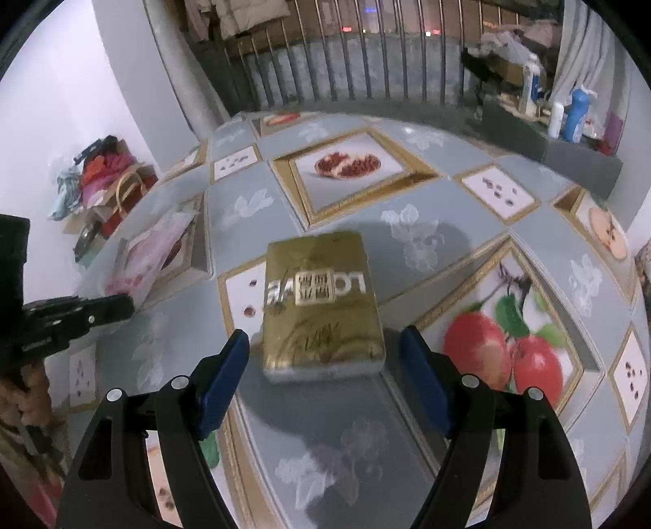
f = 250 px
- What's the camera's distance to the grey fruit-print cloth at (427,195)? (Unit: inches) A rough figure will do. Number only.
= 7
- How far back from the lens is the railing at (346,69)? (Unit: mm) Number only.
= 1554
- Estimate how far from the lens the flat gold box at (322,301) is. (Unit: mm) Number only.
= 112
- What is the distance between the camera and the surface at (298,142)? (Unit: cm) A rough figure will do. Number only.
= 28
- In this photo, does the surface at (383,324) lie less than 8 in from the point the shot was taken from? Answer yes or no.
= Yes.
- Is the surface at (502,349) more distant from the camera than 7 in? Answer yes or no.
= No.
